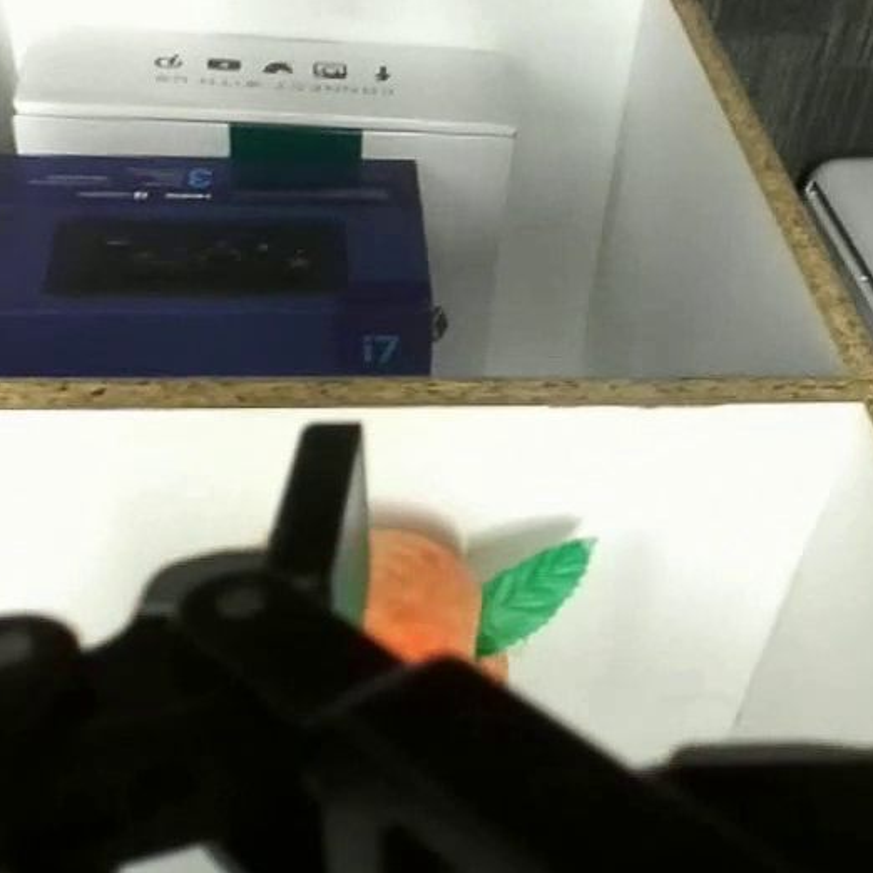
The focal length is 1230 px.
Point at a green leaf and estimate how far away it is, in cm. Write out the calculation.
Location: (527, 591)
Opposite edges: (479, 625), (589, 559)
Size in pixels = √((589 − 479)² + (625 − 559)²) = 128 px
Real size ≈ 3.4 cm
Depth = focal length × real size / size in pixels = 1230 × 3.4 / 128 = 32.7 cm
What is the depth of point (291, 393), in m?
0.281
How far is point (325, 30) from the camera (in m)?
0.481
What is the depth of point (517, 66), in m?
0.500
